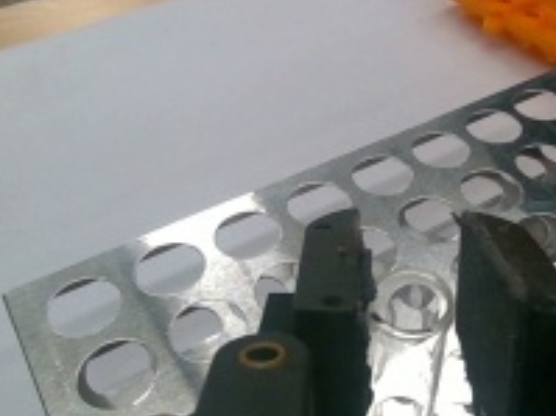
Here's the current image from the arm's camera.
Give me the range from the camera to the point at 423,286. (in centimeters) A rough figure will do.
Close to 15cm.
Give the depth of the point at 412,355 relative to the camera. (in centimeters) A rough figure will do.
Approximately 13cm.
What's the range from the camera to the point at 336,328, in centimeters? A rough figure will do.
8cm.
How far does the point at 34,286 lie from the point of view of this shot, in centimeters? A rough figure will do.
It's 16cm away.
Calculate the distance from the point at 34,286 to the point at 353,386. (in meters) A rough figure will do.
0.11m
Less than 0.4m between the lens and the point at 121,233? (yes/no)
Yes.
